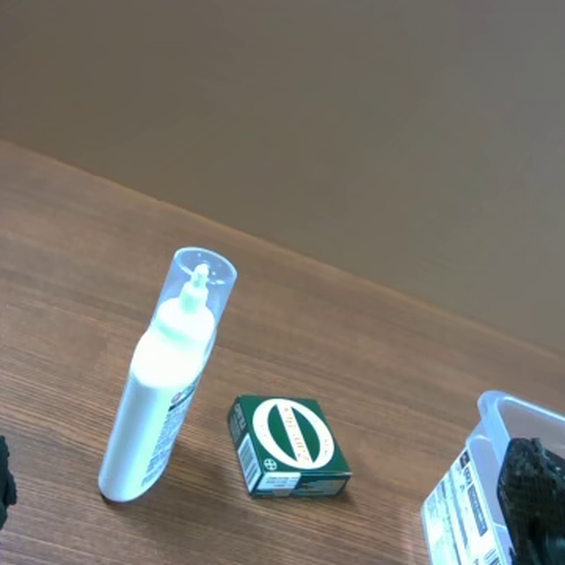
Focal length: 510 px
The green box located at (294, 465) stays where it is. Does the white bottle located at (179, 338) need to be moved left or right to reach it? right
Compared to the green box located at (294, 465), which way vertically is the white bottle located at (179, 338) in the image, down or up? up
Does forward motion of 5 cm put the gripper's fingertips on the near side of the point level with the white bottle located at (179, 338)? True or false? true
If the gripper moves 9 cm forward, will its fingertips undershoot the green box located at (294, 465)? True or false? true
